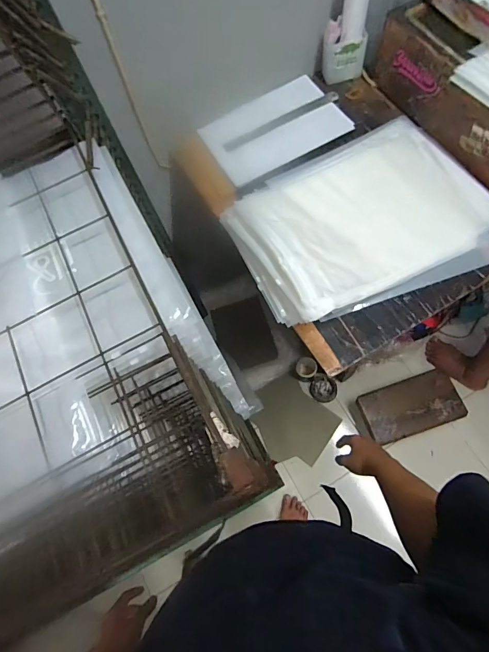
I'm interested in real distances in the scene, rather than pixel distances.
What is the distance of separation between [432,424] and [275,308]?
81.6cm

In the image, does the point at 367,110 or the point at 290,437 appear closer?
the point at 367,110

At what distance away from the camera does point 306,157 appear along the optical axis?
0.90 metres

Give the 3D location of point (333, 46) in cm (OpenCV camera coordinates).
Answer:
(20.7, -64.9, 87.9)

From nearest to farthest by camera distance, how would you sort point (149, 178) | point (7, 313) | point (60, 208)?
point (7, 313)
point (60, 208)
point (149, 178)

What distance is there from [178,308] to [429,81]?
73.0 centimetres

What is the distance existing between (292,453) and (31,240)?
109.8cm

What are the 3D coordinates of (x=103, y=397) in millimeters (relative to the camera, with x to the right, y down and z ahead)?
(-212, 108, 578)

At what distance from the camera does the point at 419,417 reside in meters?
1.23

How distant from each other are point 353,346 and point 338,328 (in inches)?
1.74

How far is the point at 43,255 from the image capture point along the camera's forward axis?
57.8 cm

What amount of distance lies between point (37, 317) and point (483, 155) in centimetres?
87.4

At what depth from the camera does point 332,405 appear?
1.37 meters

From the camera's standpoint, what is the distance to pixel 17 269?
561 mm

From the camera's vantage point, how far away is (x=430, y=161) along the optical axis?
0.83 meters

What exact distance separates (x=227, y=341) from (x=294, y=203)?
0.82 metres

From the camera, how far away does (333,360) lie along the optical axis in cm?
70.5

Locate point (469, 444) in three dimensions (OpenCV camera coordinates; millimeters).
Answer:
(751, 395, 1260)

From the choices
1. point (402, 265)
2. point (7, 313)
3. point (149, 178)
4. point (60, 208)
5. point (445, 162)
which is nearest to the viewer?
point (7, 313)

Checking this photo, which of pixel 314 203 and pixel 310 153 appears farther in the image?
pixel 310 153

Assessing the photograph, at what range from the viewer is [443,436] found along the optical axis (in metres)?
1.28

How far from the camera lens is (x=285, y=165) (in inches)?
35.20

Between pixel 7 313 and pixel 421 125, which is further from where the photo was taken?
pixel 421 125
